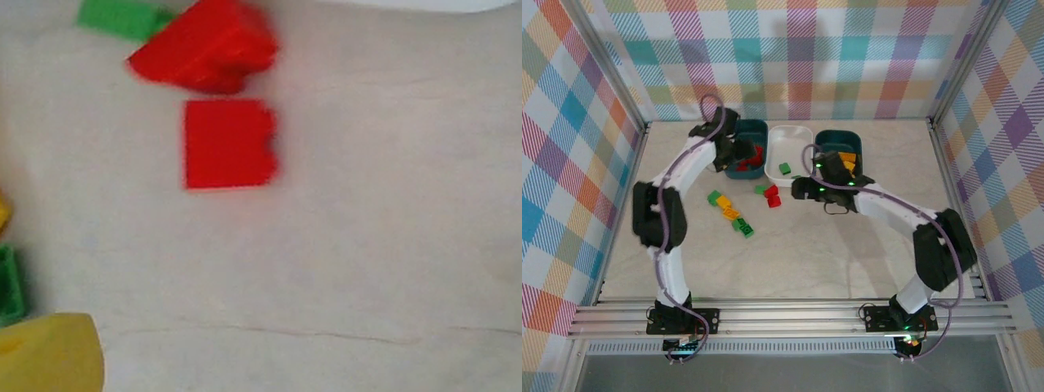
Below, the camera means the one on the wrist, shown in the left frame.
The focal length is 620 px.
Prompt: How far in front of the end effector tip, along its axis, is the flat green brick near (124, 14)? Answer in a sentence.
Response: The fingertips would draw even with the flat green brick near (124, 14) after a forward move of 159 millimetres.

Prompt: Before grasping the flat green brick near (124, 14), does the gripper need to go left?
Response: yes

